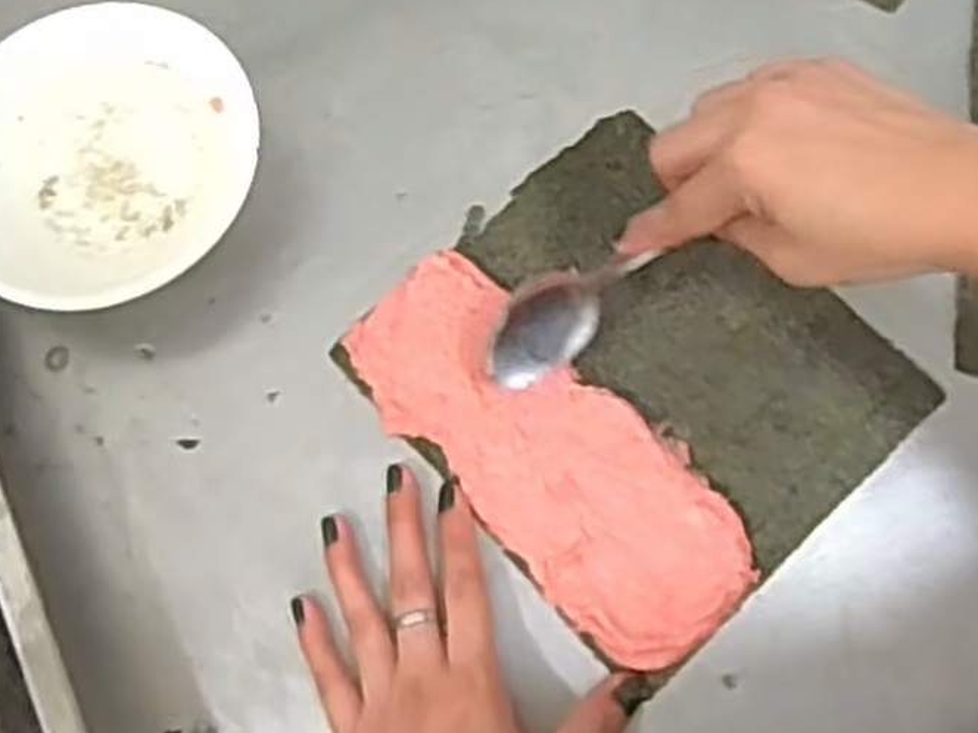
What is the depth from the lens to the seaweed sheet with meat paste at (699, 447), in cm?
50.5
